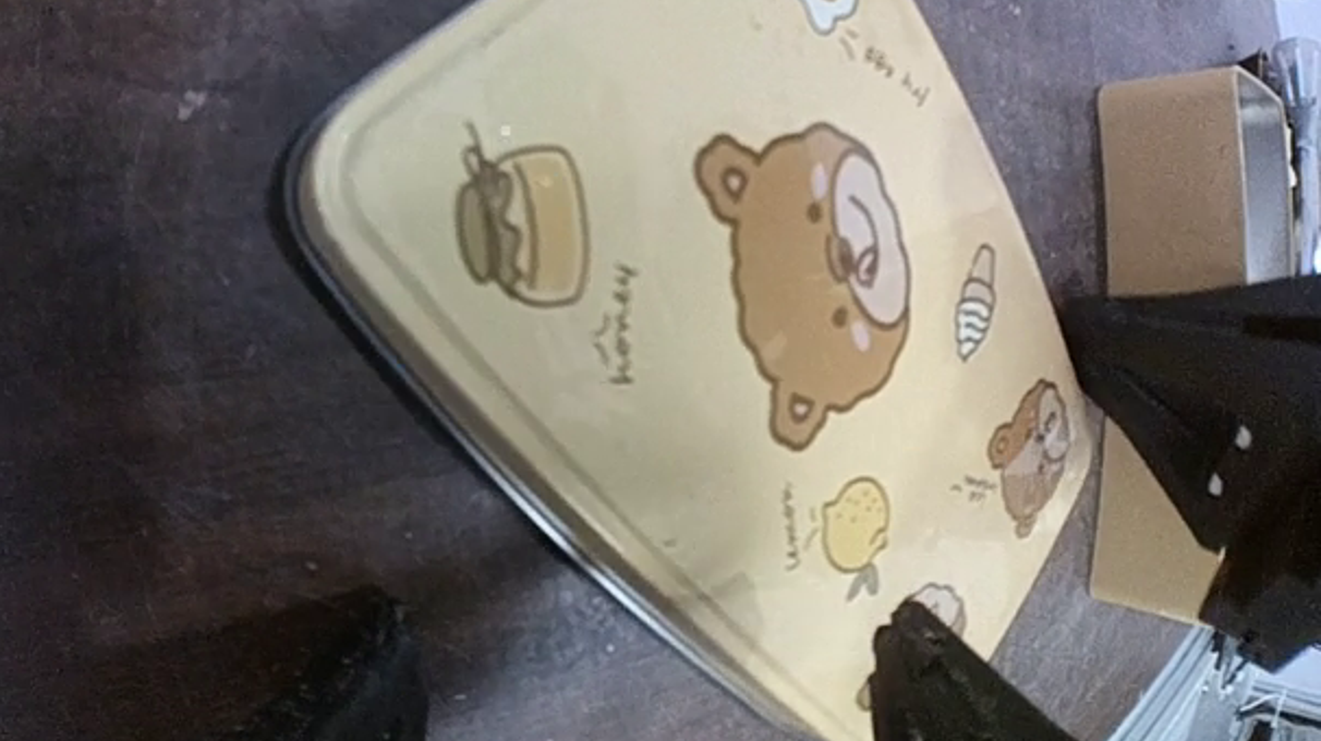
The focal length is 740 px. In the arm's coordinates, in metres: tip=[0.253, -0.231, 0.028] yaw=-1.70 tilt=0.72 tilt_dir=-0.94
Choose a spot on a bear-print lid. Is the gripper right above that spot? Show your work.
Bear-print lid: pixel (670, 219)
Spot straight below the gripper: (580, 595)
Gap right in the image ≈ 0.005 m
Gap up in the image ≈ 0.059 m
Image right, in the arm's axes = (cos(yaw), sin(yaw)) = (cos(-1.70), sin(-1.70)) = (-0.129, -0.992)
Image up, in the arm's axes = (-sin(yaw), cos(yaw)) = (0.992, -0.129)
Move = gap right × image right + gap up × image up = 0.005 × (-0.129, -0.992) + 0.059 × (0.992, -0.129) = (0.058, -0.013) m
New position = tip + move = (0.253, -0.231) + (0.058, -0.013) = (0.311, -0.244) m
Distance to move = √(0.058² + (-0.013)²) = 0.059 m
Lined up (within 0.02 m)? 0.059 ≥ 0.02, so no
